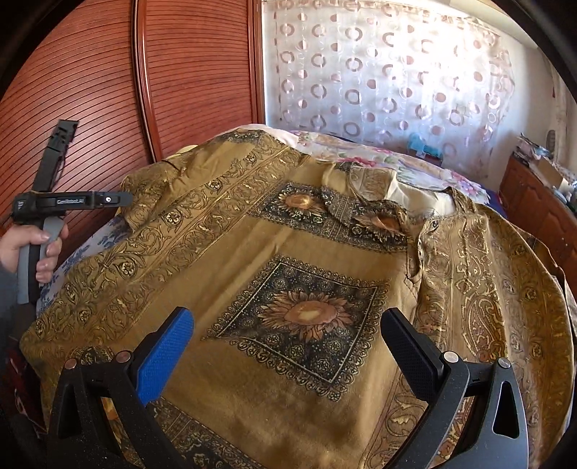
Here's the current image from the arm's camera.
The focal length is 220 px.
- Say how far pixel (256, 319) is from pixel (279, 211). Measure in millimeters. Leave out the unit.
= 144
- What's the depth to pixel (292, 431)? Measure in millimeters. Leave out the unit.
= 95
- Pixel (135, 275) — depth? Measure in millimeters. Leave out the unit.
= 196
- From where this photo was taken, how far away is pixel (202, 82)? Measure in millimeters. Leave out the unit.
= 739
